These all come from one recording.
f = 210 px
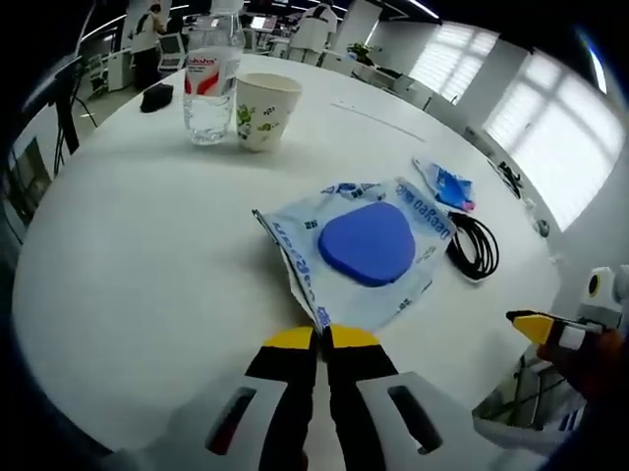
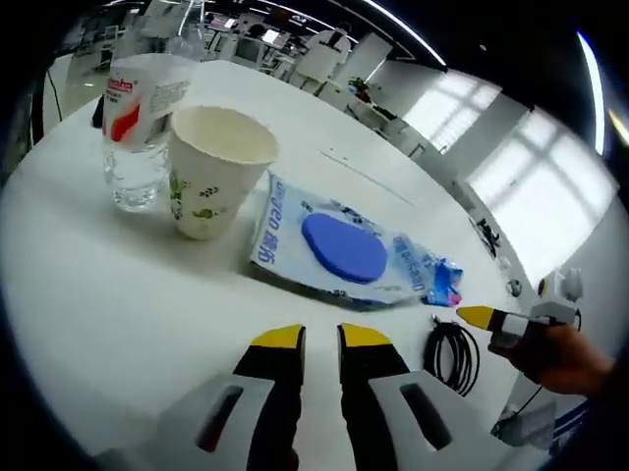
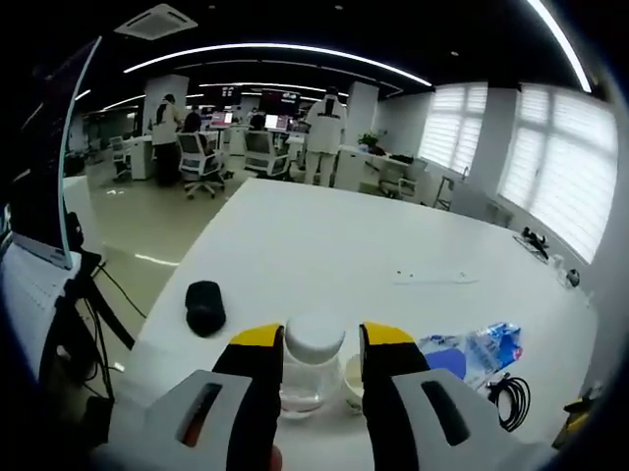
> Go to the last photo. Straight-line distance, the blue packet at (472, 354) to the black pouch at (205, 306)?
The direct distance between the blue packet at (472, 354) and the black pouch at (205, 306) works out to 17.4 inches.
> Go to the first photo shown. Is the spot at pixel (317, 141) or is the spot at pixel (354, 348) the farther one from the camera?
In terms of distance to the camera, between the spot at pixel (317, 141) and the spot at pixel (354, 348) the larger belongs to the spot at pixel (317, 141).
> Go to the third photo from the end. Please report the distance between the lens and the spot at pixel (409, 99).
The distance from the camera to the spot at pixel (409, 99) comes out to 100.9 inches.
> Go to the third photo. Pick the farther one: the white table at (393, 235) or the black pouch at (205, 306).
From the camera's viewpoint, the farther of the white table at (393, 235) and the black pouch at (205, 306) is the white table.
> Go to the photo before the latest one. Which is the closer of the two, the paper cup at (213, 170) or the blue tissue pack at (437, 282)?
Weighing the paper cup at (213, 170) against the blue tissue pack at (437, 282) for camera distance, the nearer is the paper cup.
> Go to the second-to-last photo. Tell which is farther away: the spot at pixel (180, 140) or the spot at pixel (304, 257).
In terms of distance to the camera, between the spot at pixel (180, 140) and the spot at pixel (304, 257) the larger belongs to the spot at pixel (304, 257).
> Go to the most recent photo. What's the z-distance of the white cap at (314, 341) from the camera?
From where the picture was taken, the white cap at (314, 341) is about 3.7 inches away.
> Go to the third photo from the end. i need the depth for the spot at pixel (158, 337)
The distance from the camera to the spot at pixel (158, 337) comes out to 3.5 inches.
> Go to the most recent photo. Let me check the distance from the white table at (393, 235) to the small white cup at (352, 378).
The Euclidean distance from the white table at (393, 235) to the small white cup at (352, 378) measures 20.5 inches.
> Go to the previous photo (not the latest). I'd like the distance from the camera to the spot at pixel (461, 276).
The estimated depth of the spot at pixel (461, 276) from the camera is 12.2 inches.
